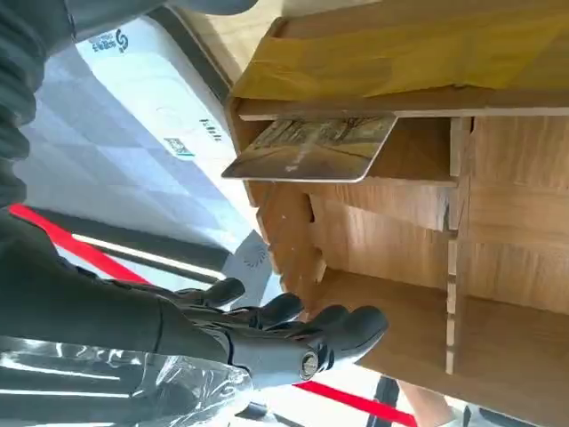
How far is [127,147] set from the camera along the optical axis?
7.515 feet

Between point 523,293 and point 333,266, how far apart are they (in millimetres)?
118

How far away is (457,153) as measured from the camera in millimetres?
138

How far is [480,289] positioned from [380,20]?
161 mm

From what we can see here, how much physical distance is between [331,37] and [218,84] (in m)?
0.099

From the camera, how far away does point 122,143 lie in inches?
89.38

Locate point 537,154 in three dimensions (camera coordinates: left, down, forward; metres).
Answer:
(-0.097, -0.023, 0.147)

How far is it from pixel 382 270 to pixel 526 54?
158 millimetres

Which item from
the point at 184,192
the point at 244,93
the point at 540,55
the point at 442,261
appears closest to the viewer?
the point at 540,55

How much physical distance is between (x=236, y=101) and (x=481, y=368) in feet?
0.635

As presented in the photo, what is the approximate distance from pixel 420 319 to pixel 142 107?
24.0cm

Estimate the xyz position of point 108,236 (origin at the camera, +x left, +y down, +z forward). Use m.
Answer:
(1.805, 0.232, 3.926)

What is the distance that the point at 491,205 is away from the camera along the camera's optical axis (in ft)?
0.581

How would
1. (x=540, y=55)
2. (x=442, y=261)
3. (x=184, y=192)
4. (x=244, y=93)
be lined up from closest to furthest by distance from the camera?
(x=540, y=55), (x=244, y=93), (x=442, y=261), (x=184, y=192)

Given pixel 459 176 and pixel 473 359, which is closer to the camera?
pixel 459 176

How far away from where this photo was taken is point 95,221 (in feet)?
13.597

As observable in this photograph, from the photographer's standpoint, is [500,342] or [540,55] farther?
[500,342]

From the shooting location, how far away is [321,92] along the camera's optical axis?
0.535 ft

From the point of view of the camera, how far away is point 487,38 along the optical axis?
0.467 feet

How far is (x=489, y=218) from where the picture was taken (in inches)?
7.18

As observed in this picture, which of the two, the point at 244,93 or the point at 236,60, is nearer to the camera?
the point at 244,93

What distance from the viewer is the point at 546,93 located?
0.120 m

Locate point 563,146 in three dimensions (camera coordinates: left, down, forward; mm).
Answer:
(-102, -25, 140)
